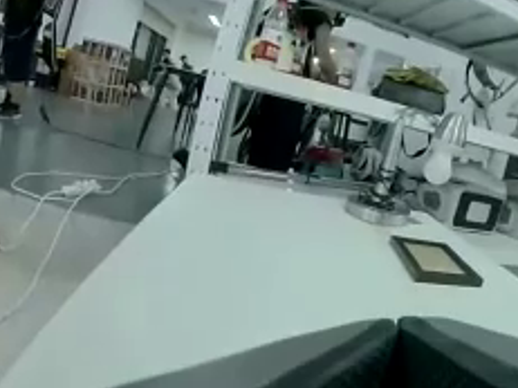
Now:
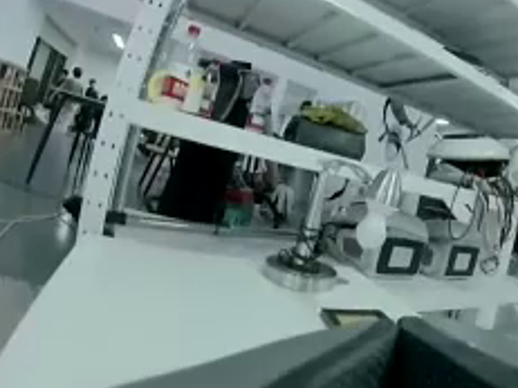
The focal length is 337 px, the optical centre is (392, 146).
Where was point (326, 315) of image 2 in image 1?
[396, 244]
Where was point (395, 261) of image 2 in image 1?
[473, 215]
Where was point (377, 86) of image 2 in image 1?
[459, 47]
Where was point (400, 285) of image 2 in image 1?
[477, 239]
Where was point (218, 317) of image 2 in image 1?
[302, 236]
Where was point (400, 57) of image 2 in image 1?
[479, 16]
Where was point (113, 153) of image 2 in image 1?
[217, 107]
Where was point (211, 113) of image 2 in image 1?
[301, 70]
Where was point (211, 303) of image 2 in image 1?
[298, 227]
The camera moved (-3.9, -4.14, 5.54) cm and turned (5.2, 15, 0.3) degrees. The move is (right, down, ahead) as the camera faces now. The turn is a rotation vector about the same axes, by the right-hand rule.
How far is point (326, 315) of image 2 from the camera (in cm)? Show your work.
In image 1: (396, 244)
Lens distortion: too large to triangulate
Depth by eye ≈ 48.9 cm
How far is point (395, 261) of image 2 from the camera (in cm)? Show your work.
In image 1: (473, 215)
Lens distortion: small
With the camera's turn undone = (473, 215) rotated by (-5.2, -15, -0.3) degrees = (384, 245)
Parallax in y = 245 - 261 = -16 px
Pixels from centre = 245 - 146 = 99 px
Depth = (focal length · move down - pixels from centre · move ahead) / parallax = (337 · (-4.14) - 99 · 5.54) / (-16) = (-1395.18 - 548.46) / (-16) = -1943.64 / (-16) = 121.5 cm
